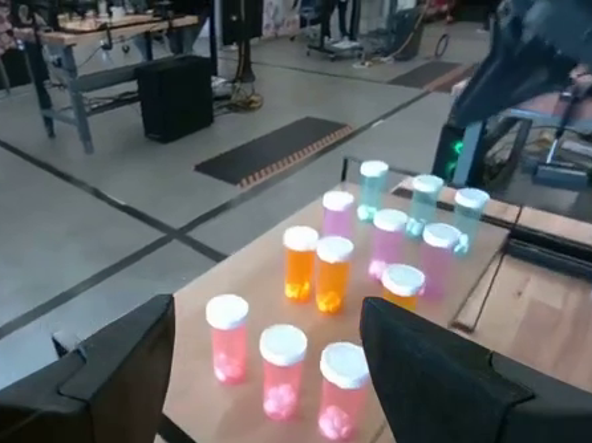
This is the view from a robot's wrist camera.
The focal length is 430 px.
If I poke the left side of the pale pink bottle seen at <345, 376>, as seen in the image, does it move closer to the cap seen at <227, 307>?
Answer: no
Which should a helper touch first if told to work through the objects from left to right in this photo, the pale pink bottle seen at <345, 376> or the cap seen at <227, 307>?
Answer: the cap
